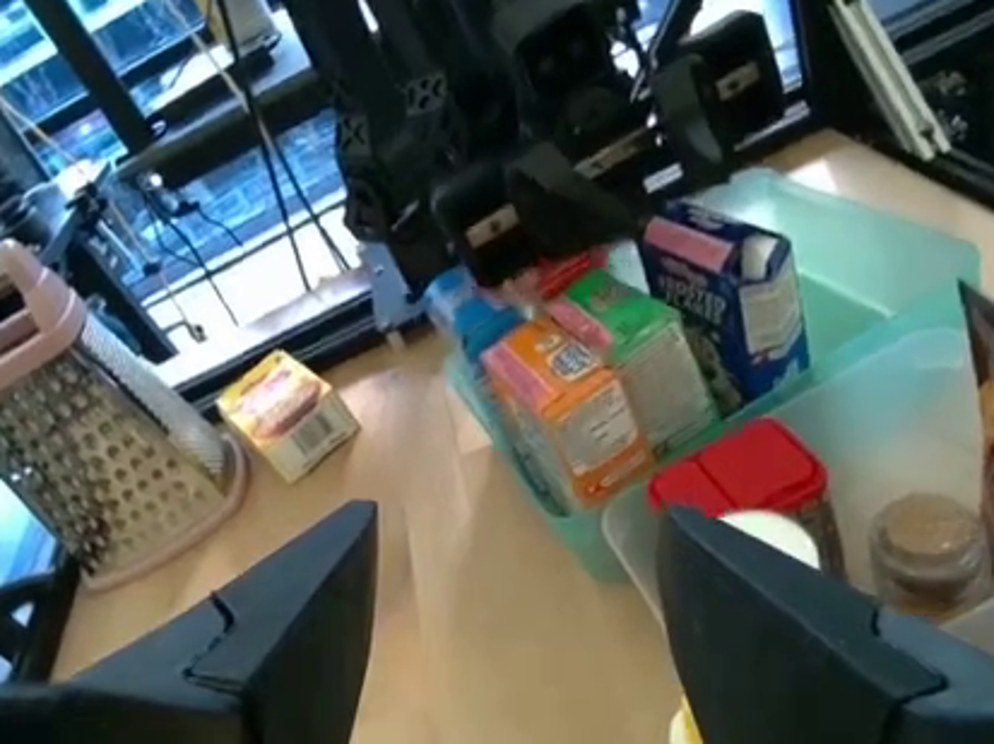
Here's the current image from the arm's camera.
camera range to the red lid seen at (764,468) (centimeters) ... 31.9
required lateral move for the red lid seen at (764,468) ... right
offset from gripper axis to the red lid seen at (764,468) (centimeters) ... right by 12.1 and down by 8.0
